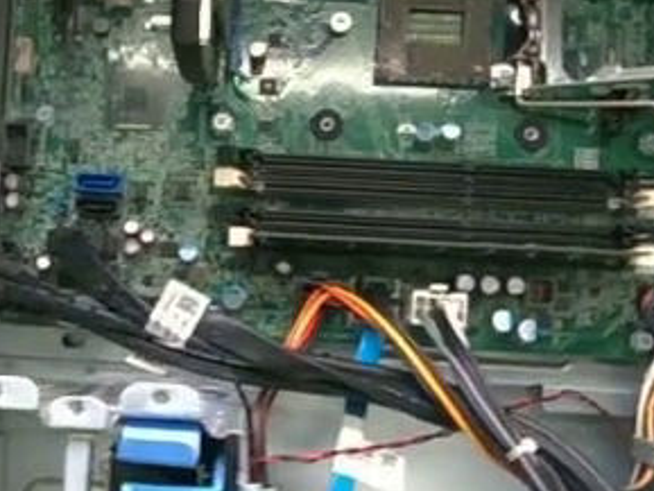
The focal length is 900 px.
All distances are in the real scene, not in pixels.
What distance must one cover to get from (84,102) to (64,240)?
0.07m

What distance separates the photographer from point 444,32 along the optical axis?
347mm

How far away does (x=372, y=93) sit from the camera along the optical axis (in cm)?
34.3

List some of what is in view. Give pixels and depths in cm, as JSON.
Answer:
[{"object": "green motherboard", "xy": [381, 53], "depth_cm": 34.3}]

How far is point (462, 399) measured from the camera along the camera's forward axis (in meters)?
0.28

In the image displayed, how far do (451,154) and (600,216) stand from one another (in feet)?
0.19

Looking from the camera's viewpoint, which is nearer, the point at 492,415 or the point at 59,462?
the point at 492,415

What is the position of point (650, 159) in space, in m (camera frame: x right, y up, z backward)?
(0.116, 0.031, -0.349)

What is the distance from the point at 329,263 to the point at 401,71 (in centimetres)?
7.6

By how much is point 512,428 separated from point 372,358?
0.157 ft

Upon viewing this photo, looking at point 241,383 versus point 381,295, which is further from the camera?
point 381,295

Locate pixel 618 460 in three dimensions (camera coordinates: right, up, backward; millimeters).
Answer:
(107, -80, -344)

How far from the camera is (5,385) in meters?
0.18

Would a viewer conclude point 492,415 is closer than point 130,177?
Yes

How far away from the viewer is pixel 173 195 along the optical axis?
13.00 inches

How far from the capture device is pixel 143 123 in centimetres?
33.2

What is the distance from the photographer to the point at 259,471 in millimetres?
266

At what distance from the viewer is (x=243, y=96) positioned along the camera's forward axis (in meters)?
0.34
